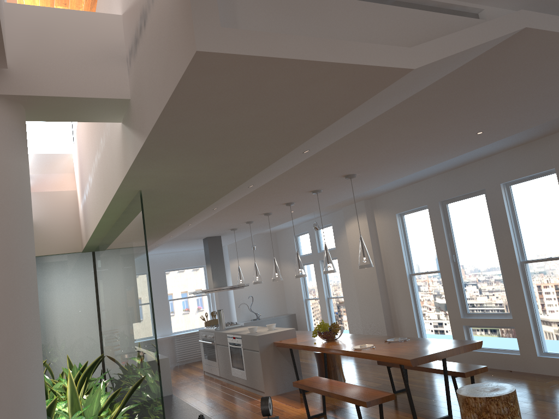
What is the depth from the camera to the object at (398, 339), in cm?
532.2
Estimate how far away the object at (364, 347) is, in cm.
517.6
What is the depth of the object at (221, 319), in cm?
850.8
